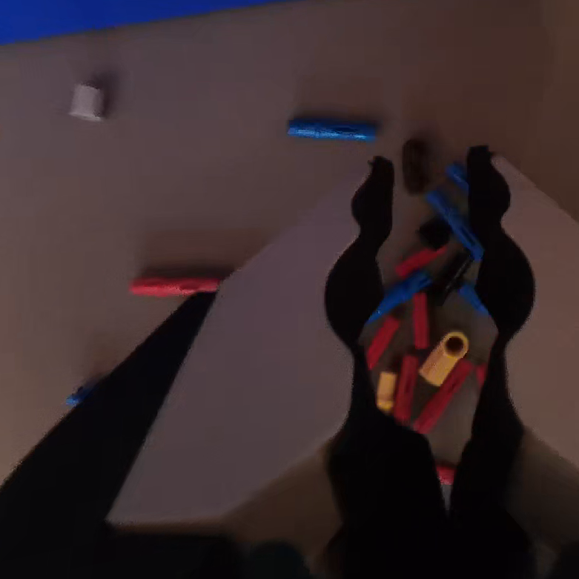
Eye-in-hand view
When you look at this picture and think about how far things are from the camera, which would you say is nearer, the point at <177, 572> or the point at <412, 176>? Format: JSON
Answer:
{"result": "point at <177, 572>"}
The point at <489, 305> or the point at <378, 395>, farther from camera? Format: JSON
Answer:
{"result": "point at <378, 395>"}
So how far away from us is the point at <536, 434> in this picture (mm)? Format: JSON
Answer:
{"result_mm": 69}
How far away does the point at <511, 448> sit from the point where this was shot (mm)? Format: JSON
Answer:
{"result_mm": 69}
